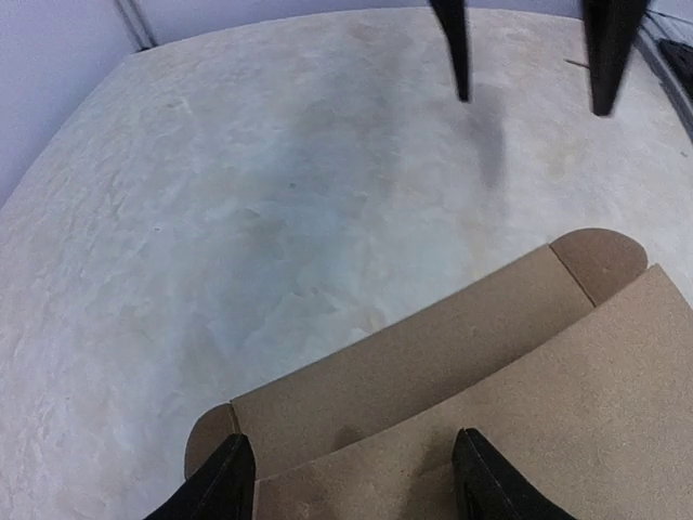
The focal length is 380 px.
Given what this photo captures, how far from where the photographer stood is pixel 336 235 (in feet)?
0.69

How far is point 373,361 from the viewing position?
165 mm

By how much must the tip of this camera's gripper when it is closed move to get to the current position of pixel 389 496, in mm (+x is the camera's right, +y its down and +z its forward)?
(11, 17, 1)

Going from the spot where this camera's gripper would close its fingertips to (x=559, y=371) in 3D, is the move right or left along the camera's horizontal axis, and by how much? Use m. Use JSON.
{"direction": "right", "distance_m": 0.064}

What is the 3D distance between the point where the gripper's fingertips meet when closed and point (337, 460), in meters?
0.02

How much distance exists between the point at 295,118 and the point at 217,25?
38.6 cm

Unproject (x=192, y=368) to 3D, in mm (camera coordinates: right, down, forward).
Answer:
(-80, 56, 182)

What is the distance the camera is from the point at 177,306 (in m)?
0.20

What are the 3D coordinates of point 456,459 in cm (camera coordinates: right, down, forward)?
(3.0, 5.4, 9.2)

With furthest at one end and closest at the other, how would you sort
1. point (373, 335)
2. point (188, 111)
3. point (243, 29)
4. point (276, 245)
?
1. point (243, 29)
2. point (188, 111)
3. point (276, 245)
4. point (373, 335)

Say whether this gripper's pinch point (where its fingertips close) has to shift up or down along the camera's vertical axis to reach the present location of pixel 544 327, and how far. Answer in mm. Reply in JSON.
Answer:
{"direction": "up", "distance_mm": 21}

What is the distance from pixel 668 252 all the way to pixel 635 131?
10.5 centimetres

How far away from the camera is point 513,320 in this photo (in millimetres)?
158

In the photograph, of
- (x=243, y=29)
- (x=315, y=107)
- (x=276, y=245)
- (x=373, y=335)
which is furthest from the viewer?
(x=243, y=29)

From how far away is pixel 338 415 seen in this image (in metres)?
0.15

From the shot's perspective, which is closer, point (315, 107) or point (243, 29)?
point (315, 107)

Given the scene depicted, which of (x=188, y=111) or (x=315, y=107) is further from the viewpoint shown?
(x=188, y=111)

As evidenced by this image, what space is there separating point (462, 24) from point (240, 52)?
0.34 m

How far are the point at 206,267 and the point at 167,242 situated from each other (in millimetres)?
44

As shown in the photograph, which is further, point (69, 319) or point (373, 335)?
point (69, 319)

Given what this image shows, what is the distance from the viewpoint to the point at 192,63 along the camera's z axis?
0.39 meters

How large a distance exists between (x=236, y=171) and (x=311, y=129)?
6.1cm

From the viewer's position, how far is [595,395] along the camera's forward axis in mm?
93

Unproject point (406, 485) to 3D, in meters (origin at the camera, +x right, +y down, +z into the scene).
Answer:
(0.017, 0.065, 0.097)

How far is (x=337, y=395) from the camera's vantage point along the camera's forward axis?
0.16 metres

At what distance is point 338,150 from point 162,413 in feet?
0.63

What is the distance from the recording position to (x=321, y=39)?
1.148 feet
